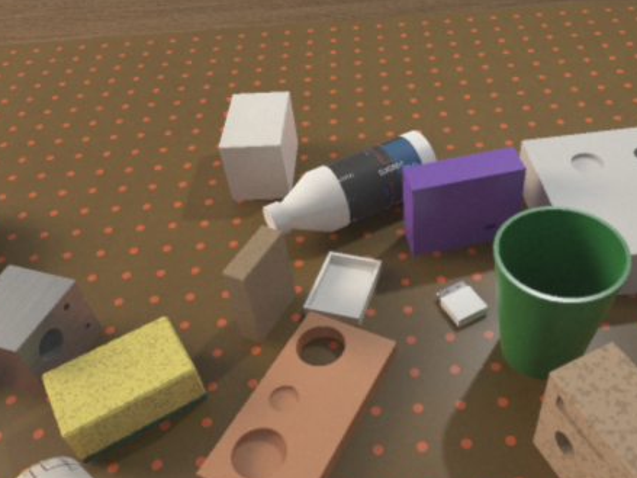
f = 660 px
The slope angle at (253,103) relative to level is 0 deg.
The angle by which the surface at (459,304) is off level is 1 deg.
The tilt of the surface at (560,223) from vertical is 7 deg.
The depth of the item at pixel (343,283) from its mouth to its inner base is 0.3 inches.
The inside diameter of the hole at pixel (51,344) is 1.0 inches.
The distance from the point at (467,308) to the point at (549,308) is 4.8 inches.
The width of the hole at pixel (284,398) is 0.9 inches.
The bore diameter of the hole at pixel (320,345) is 1.5 inches.
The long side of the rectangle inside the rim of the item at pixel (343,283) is 2.4 inches.
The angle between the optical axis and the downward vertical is 46 deg.
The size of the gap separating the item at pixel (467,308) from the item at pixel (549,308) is 0.8 inches.
